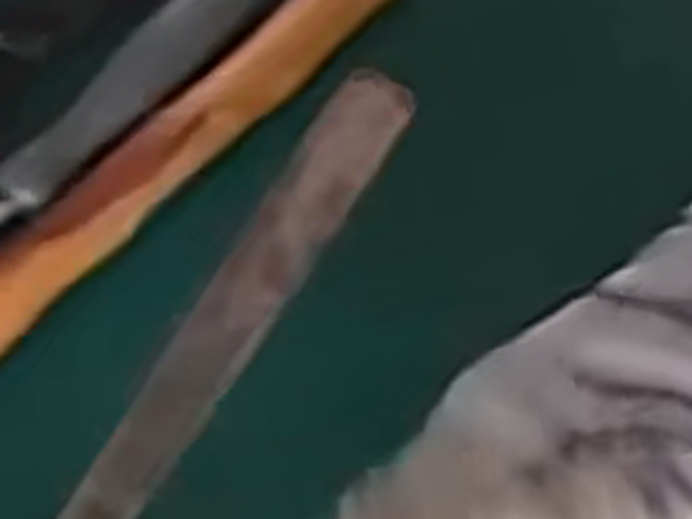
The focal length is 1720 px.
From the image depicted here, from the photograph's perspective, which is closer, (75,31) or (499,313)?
(75,31)

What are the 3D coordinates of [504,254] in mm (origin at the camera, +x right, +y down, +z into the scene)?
(57, -2, 635)

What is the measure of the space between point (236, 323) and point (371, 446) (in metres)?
0.15

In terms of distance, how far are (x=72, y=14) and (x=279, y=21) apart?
0.07 meters

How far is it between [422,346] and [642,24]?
0.14 meters

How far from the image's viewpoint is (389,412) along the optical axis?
25.05 inches

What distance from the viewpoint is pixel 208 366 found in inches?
19.57

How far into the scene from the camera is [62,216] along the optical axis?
1.621 feet

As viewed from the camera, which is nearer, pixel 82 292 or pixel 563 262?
pixel 82 292

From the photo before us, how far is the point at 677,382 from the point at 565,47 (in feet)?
1.08

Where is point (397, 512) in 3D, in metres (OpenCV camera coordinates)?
(0.009, 0.044, 0.306)

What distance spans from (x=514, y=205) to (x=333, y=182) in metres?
0.13

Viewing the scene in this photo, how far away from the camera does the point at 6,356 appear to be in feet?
1.60

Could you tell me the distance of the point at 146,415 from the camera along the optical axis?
49.3 cm

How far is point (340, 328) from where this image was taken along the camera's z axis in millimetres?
631

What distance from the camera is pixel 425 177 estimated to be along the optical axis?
24.37 inches

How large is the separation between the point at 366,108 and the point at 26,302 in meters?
0.12

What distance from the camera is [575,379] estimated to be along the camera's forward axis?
29.8cm

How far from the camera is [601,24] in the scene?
60.6cm

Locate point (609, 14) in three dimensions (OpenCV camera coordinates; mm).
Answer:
(91, -85, 605)
